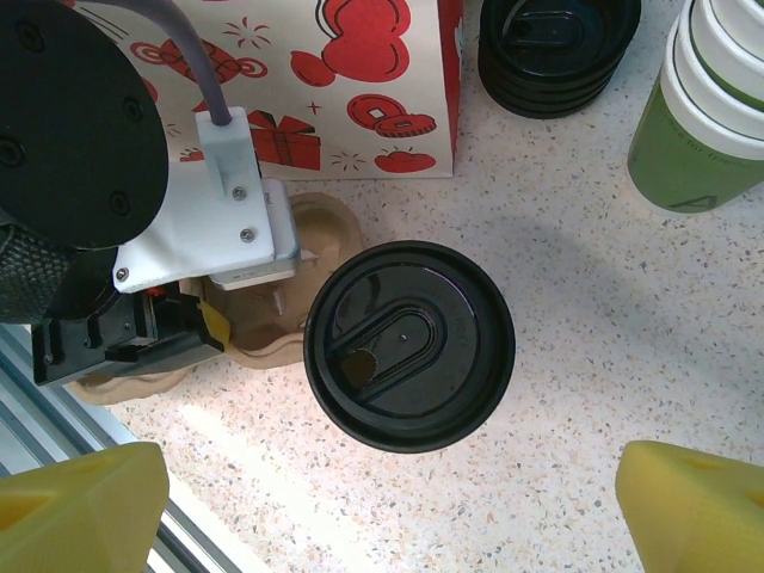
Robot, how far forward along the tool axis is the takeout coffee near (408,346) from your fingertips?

~3.5in

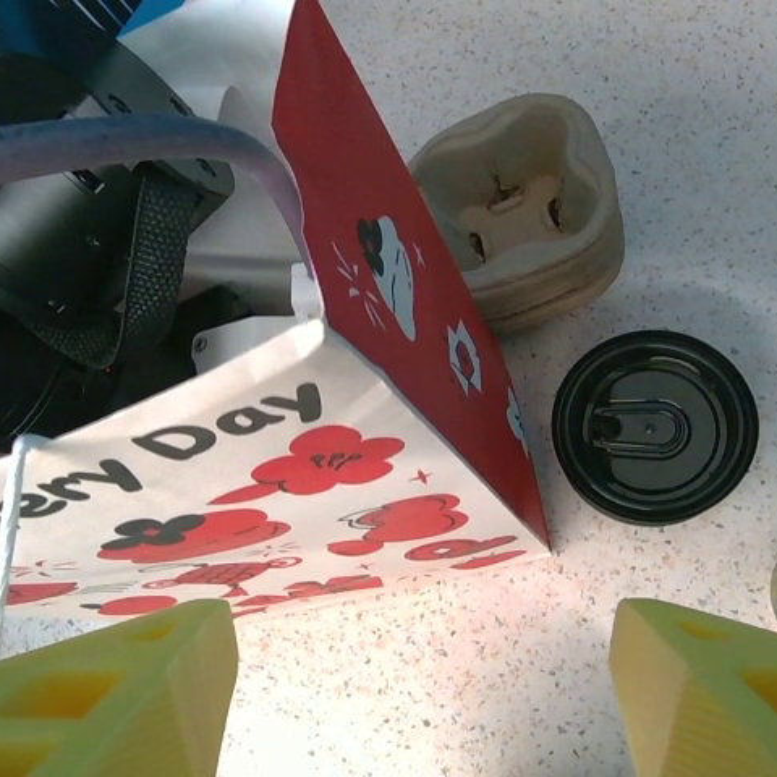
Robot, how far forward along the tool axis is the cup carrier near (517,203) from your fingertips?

~11.8in

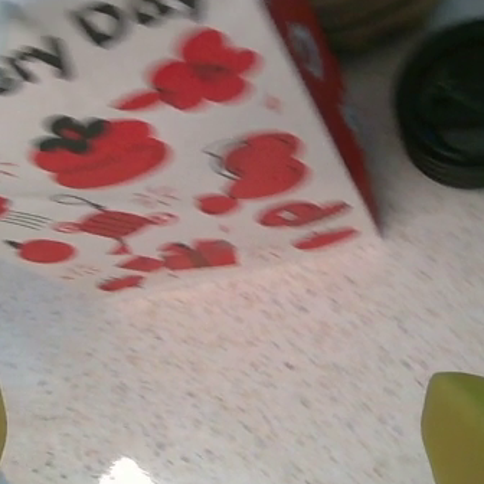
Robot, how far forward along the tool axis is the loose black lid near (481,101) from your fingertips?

~9.6in

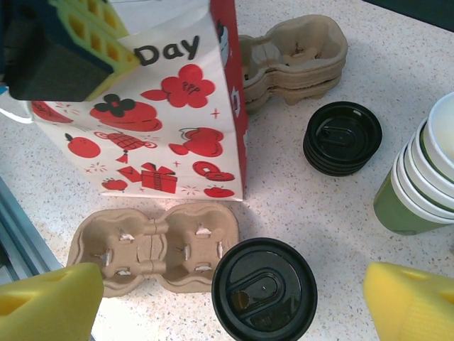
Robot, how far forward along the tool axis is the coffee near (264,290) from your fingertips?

~3.7in

